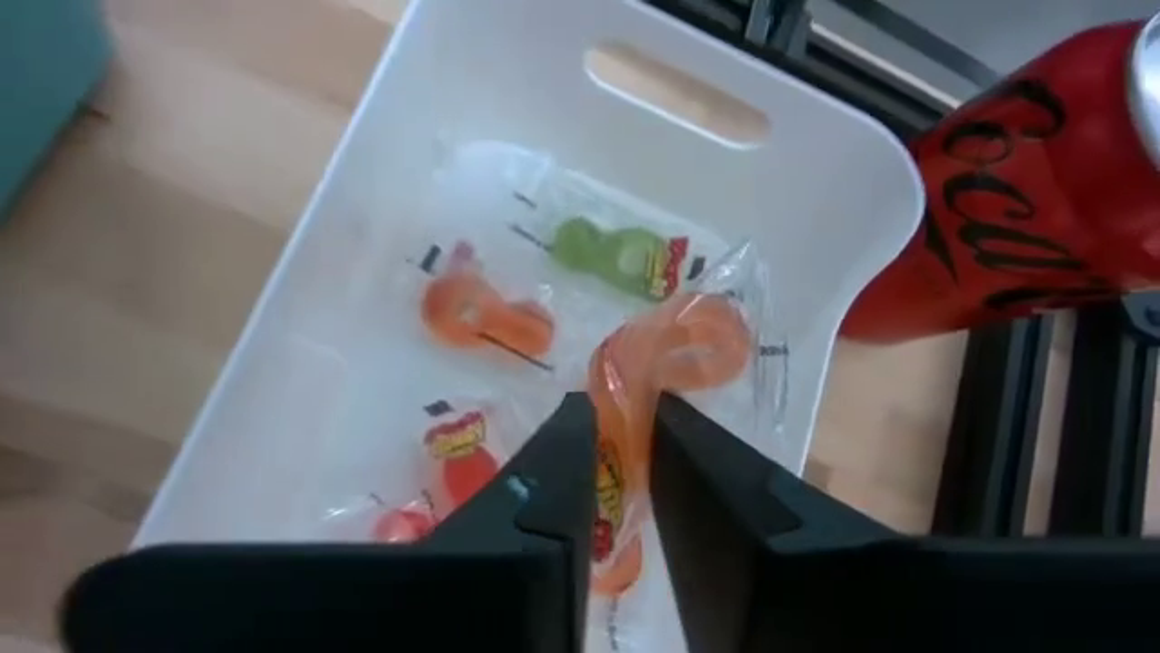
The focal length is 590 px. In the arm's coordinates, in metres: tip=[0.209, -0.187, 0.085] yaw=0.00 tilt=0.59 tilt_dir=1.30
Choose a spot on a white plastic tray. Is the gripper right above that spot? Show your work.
White plastic tray: at (481, 80)
Where the gripper would land: (635, 421)
Error right in the picture: about -0.031 m
Error up in the picture: about 0.104 m
Picture right, in the arm's axes = (cos(yaw), sin(yaw)) = (cos(0.00), sin(0.00)) = (1.000, 0.000)
Picture up, in the arm's axes = (-sin(yaw), cos(yaw)) = (0.000, 1.000)
Move = error right * picture right + error up * picture up = -0.031 * (1.000, 0.000) + 0.104 * (0.000, 1.000) = (-0.031, 0.104) m
Goal = tip + move = (0.209, -0.187) + (-0.031, 0.104) = (0.178, -0.083) m
Distance to move = sqrt((-0.031)^2 + 0.104^2) = 0.109 m
Lined up (within 0.02 m)? 0.109 >= 0.02, so no
